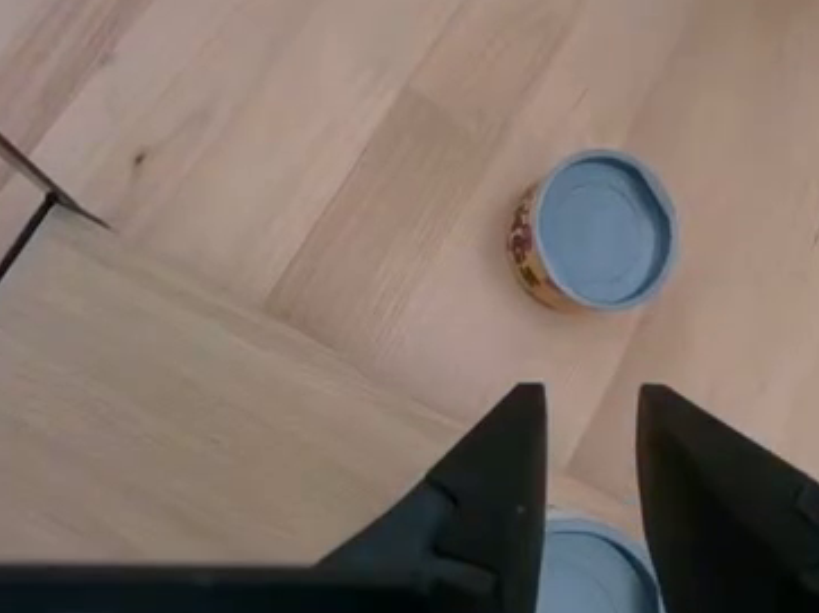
Question: If arms enter from the left and right edges of the photo and the nearer arm always does the grasp, should the left arm take the low pale-blue-topped can at pixel <591, 231>?
Answer: No.

Question: Which of the image's two halves, left or right, should you print if you want the low pale-blue-topped can at pixel <591, 231> in the print?
Answer: Right.

Question: With one ping from a sonar on the camera, would it pick up the echo off the low pale-blue-topped can at pixel <591, 231> after the one off the blue-topped can at pixel <584, 602>?
Answer: Yes.

Question: Which of the low pale-blue-topped can at pixel <591, 231> or the blue-topped can at pixel <584, 602> would a ball rolled straight from the camera at constant speed take longer to hit, if aimed at each in turn?
Answer: The low pale-blue-topped can.

